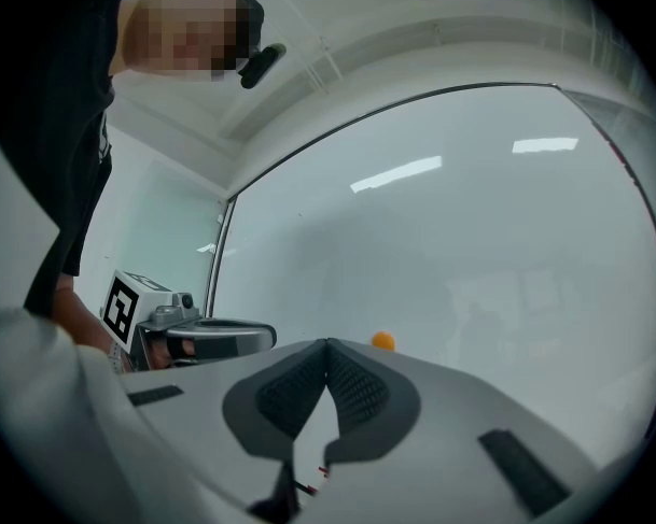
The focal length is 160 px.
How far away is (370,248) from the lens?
0.834ft

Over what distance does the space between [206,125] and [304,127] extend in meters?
1.597

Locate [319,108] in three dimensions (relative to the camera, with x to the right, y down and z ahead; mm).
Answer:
(-71, -1406, 1146)

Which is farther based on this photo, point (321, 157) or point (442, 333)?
point (321, 157)

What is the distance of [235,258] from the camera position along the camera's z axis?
493mm

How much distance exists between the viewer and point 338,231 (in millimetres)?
295

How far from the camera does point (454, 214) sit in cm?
19.4

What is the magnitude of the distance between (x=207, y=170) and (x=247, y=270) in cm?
204.2

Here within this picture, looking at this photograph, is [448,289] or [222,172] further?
[222,172]

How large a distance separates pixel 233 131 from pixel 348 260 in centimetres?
272.3

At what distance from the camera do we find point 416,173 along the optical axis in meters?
0.237

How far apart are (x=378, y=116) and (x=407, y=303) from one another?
0.430 meters

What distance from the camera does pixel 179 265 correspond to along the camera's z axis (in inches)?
45.38

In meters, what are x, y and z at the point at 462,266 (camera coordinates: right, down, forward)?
(0.174, 0.006, 0.177)

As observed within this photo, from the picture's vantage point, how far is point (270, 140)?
1.439 metres

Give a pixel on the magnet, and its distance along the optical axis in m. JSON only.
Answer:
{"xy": [382, 340], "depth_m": 0.208}

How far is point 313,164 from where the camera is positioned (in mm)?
390
